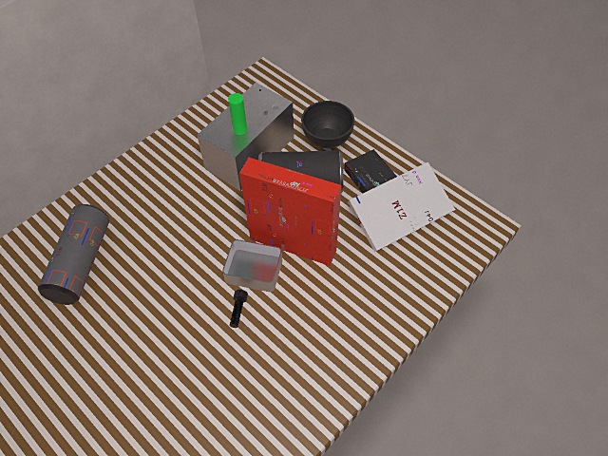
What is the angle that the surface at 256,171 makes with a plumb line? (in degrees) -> 89
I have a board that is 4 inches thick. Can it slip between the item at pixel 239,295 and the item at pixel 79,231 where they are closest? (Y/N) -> Y.
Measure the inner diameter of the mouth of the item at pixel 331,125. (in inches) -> 3
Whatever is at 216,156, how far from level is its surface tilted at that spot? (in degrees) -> 90
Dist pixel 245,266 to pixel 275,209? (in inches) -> 4
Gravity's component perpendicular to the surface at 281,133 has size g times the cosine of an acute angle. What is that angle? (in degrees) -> 90
